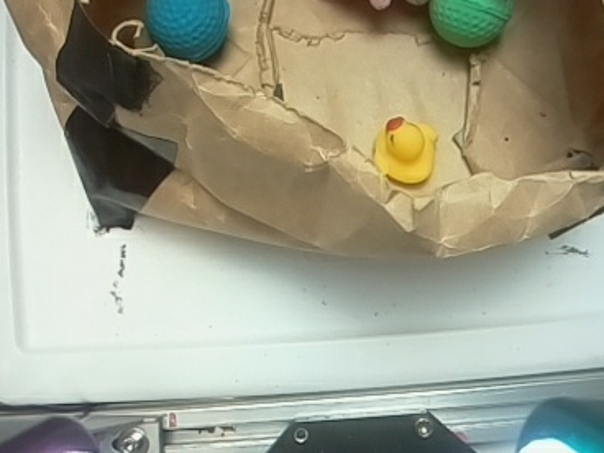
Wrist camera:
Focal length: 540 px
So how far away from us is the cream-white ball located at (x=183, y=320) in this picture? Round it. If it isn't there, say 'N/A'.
N/A

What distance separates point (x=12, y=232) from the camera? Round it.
28 cm

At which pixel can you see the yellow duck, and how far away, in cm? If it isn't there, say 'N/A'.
(x=406, y=150), 27 cm

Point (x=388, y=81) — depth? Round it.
30 cm

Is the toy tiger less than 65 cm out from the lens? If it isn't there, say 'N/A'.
N/A

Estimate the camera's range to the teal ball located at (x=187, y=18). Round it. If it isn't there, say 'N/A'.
26 cm

